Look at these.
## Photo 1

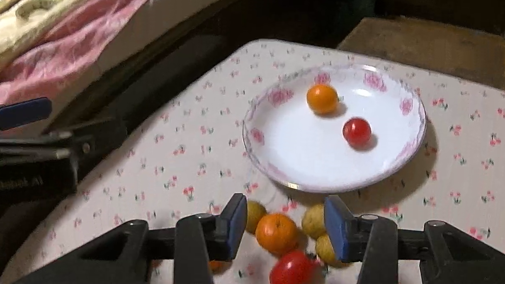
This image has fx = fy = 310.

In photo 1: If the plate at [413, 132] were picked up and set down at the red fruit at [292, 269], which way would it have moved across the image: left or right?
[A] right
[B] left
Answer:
B
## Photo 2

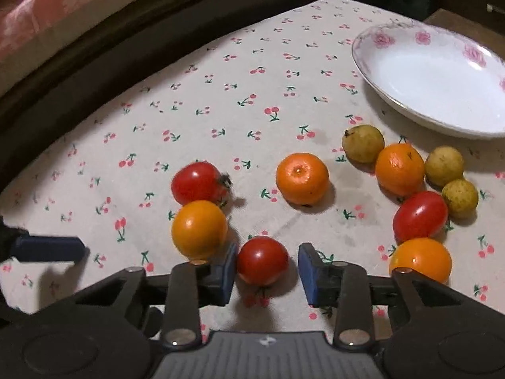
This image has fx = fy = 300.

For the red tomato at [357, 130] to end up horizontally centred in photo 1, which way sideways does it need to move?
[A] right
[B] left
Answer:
B
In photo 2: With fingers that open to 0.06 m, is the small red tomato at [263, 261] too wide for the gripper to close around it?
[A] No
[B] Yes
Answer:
A
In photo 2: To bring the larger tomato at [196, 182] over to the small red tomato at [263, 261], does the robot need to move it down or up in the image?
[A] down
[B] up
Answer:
A
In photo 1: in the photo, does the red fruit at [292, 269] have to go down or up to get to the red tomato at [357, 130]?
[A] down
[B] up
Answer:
B
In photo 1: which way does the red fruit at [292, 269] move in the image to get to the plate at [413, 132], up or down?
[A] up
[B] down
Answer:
A
